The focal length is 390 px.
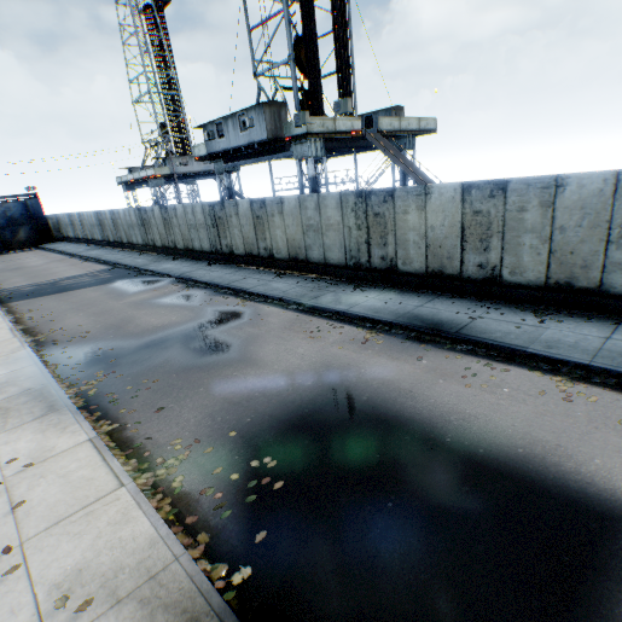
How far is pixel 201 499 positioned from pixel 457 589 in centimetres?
366

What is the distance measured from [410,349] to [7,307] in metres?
20.3

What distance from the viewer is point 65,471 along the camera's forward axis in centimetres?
639

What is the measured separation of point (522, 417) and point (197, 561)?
5595 millimetres

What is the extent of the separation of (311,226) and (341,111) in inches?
216

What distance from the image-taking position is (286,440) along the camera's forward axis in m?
6.78

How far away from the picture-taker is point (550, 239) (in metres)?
10.2

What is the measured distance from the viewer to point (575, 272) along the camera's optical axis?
9.95 metres

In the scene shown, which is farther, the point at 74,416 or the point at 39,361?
the point at 39,361

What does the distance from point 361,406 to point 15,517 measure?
5.78 meters

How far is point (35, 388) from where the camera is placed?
967 cm

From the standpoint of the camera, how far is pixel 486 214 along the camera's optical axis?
36.8 feet

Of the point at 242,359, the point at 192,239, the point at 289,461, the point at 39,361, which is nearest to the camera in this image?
the point at 289,461

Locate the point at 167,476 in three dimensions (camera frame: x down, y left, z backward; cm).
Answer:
(274, 237, -626)

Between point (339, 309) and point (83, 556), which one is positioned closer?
point (83, 556)

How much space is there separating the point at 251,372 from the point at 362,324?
3886 millimetres

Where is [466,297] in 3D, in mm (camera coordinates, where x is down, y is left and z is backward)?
(-389, -4893, -12090)

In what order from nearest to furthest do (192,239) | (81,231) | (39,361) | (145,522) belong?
1. (145,522)
2. (39,361)
3. (192,239)
4. (81,231)

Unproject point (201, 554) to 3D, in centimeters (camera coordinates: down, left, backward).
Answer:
(312, 140, -476)

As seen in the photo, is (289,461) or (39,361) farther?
(39,361)

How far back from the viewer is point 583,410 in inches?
258

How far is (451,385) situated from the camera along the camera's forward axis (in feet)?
25.6

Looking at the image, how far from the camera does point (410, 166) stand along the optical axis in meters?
24.0
